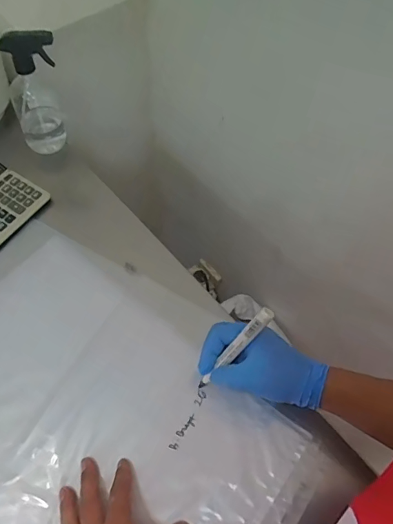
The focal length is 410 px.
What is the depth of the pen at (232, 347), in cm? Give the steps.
Opposite edges: (271, 310), (198, 386)
True size across the line of sight ≈ 12.0 cm
Apparent size = √((271 - 198)² + (386 - 310)²) = 105 px
Depth = focal length · true size / apparent size = 410 · 12.0 / 105 = 46.9 cm
